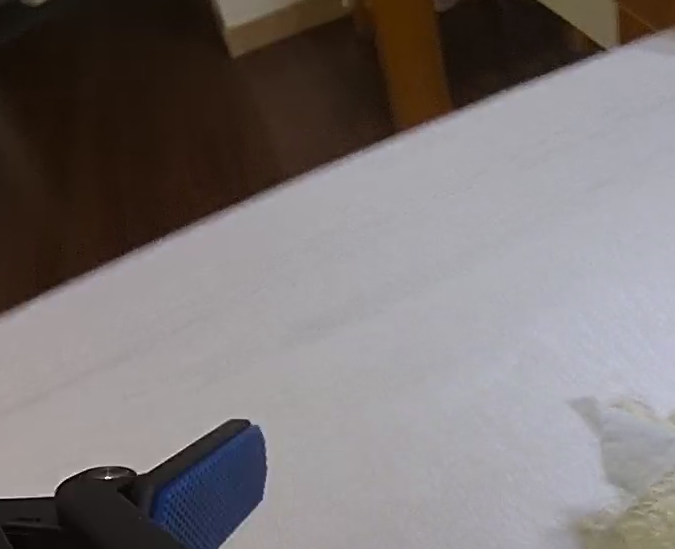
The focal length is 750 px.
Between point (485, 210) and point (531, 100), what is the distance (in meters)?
0.065

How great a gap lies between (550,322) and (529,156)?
7.8cm

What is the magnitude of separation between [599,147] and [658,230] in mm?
48

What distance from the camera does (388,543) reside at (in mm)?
174

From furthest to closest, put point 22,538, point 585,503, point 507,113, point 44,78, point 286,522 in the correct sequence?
point 44,78, point 507,113, point 286,522, point 585,503, point 22,538

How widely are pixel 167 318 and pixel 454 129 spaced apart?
0.129m

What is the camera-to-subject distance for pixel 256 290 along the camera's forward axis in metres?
0.251

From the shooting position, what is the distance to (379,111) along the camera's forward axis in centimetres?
146.4

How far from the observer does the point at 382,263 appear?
0.796 feet

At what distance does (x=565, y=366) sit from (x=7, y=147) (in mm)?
1964

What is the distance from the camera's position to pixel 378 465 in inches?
7.51

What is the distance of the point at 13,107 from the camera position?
2.053 meters

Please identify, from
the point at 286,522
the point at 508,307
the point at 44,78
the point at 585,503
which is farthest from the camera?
the point at 44,78

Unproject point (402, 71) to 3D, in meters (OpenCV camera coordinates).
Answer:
(0.086, -0.283, 1.018)

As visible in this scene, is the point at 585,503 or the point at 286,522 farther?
the point at 286,522

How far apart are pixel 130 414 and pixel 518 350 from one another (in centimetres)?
12.1

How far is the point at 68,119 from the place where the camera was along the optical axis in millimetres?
1857

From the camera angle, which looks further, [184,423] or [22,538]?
[184,423]

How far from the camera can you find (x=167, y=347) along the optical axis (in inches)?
9.61

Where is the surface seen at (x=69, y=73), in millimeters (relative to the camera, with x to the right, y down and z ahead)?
(-823, -580, 2093)

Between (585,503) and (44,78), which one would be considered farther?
(44,78)

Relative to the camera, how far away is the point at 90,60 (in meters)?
2.109

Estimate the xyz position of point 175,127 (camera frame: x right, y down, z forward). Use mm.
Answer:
(-374, -325, 1653)
